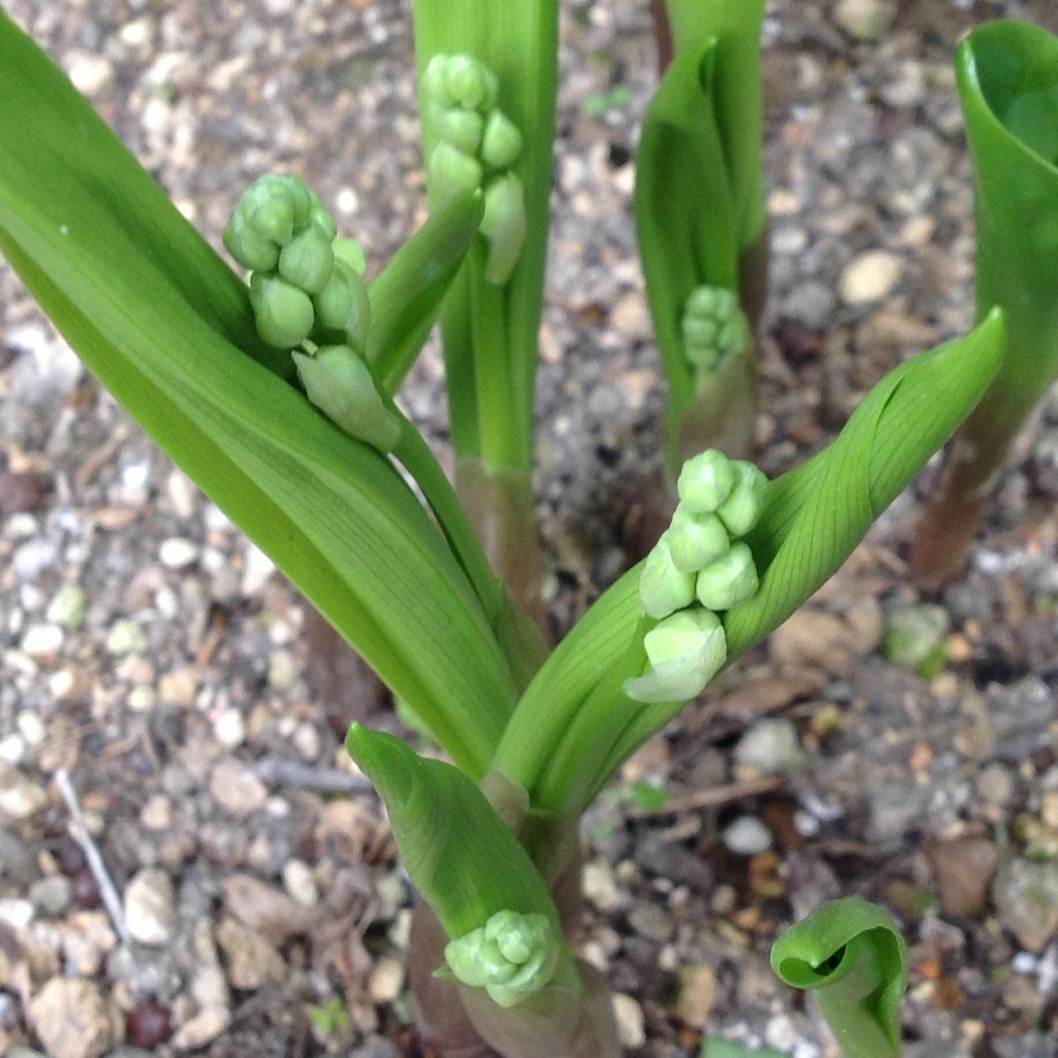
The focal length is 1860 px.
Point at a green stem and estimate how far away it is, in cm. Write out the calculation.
Location: (449, 513)
Opposite edges: (391, 406), (497, 613)
Apparent size = sqrt((497 - 391)^2 + (613 - 406)^2) = 233 px
Real size ≈ 3.0 cm
Distance from the camera = focal length * real size / apparent size = 1860 * 3.0 / 233 = 23.9 cm
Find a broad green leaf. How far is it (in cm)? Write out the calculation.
Location: (778, 554)
Opposite edges: (512, 778), (1003, 338)
Apparent size = sqrt((1003 - 512)^2 + (778 - 338)^2) = 659 px
Real size ≈ 7.3 cm
Distance from the camera = focal length * real size / apparent size = 1860 * 7.3 / 659 = 20.6 cm
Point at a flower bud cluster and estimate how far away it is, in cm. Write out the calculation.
Location: (311, 301)
Opposite edges: (260, 178), (383, 450)
Apparent size = sqrt((383 - 260)^2 + (450 - 178)^2) = 299 px
Real size ≈ 3.3 cm
Distance from the camera = focal length * real size / apparent size = 1860 * 3.3 / 299 = 20.5 cm
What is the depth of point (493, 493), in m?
0.295
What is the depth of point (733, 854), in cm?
33.2
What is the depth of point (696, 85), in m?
0.270
